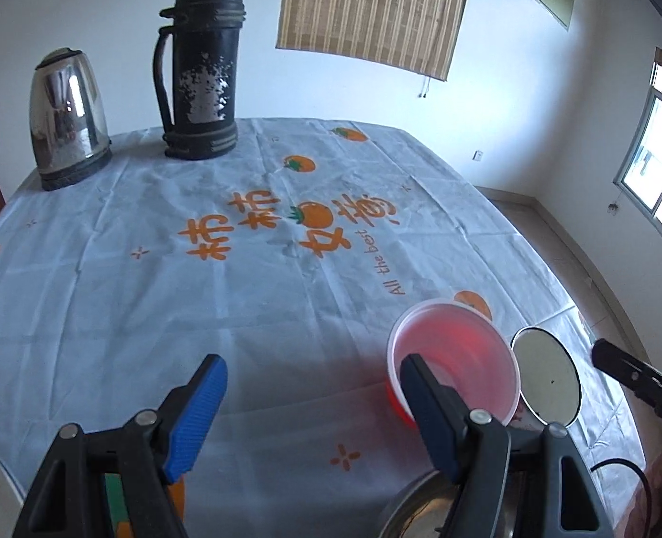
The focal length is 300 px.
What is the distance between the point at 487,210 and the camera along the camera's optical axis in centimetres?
49.1

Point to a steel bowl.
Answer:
(412,534)

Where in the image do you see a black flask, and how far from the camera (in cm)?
[201, 66], 32.2 cm

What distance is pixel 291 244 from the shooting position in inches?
12.44

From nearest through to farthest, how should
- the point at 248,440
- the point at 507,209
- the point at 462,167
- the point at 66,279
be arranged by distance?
the point at 248,440 → the point at 66,279 → the point at 462,167 → the point at 507,209

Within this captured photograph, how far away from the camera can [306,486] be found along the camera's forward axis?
0.154 meters

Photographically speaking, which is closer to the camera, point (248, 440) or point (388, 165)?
point (248, 440)

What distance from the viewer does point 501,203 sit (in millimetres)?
2624

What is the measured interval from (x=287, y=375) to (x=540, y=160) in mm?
3410

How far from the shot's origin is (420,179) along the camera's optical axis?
514 mm

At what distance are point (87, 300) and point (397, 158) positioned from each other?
1.909 feet

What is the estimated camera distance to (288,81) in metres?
1.460

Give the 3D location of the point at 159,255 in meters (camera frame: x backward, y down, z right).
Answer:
(-0.268, -0.016, -0.178)

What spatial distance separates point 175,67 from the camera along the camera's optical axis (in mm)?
321

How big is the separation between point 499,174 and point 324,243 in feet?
9.292

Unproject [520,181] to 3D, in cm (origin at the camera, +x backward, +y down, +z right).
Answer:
(-255.3, -94.5, 203.6)

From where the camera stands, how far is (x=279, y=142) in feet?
1.698

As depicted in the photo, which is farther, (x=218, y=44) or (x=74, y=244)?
(x=218, y=44)

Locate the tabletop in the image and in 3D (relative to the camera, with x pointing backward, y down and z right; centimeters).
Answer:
(273,290), at (-26.6, 2.0, -5.3)

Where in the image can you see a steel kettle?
[67, 114]

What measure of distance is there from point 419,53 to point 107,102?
1970 millimetres
